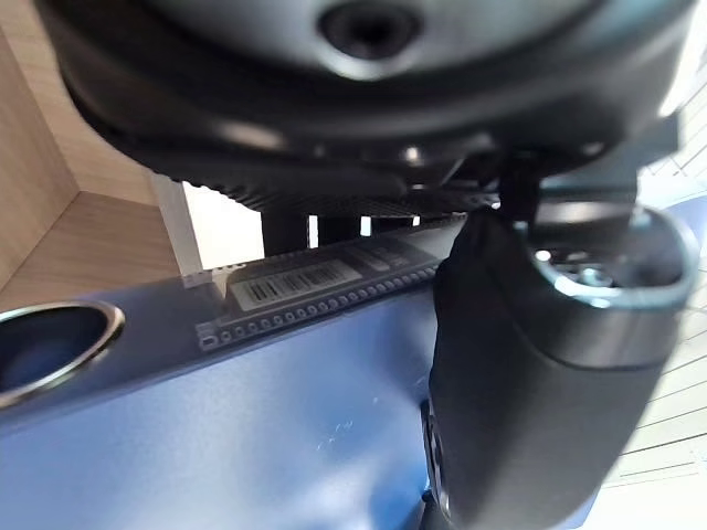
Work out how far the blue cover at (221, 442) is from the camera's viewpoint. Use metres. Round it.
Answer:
0.07 metres
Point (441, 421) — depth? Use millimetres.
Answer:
72 millimetres
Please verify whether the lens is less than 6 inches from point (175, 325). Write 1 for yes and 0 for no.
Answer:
1
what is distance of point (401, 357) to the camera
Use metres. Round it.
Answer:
0.08 metres
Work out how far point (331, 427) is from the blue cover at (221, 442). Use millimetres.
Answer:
25 millimetres
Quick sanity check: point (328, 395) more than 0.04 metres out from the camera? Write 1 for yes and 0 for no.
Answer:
1
